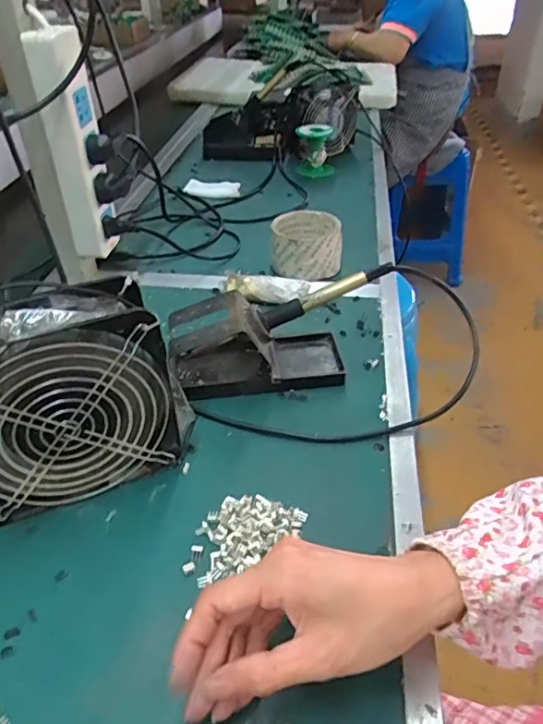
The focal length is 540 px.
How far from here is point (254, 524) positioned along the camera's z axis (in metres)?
0.385

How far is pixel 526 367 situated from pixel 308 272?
1336mm

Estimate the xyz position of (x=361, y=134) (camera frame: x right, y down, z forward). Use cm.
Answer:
(17.3, -43.7, 104.1)

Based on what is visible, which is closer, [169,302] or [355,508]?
[355,508]

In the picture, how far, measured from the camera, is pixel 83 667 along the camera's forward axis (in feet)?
1.056

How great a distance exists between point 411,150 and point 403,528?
68.23 inches

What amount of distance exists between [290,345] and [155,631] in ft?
0.963

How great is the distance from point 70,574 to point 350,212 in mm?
762

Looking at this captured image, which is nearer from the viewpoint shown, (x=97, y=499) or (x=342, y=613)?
(x=342, y=613)

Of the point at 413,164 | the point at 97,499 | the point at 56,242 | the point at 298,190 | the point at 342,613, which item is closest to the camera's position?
the point at 342,613

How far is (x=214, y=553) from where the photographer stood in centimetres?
36.7

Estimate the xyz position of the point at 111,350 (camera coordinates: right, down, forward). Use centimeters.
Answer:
(-10.3, -0.7, 34.8)

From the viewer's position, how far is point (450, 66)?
1806 mm

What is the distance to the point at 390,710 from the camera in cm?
29.6

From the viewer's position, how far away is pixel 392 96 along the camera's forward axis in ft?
4.480

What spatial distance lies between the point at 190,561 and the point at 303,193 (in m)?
0.662

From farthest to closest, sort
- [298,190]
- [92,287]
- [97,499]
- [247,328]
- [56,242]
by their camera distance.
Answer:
[298,190] > [56,242] > [247,328] > [97,499] > [92,287]

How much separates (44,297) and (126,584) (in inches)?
7.71

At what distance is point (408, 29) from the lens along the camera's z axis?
1.539 meters

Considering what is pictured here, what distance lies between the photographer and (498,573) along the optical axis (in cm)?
28.7

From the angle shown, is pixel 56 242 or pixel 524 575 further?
pixel 56 242

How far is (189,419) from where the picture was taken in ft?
1.411

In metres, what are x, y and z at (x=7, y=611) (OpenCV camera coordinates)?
(-0.167, 0.158, 0.344)
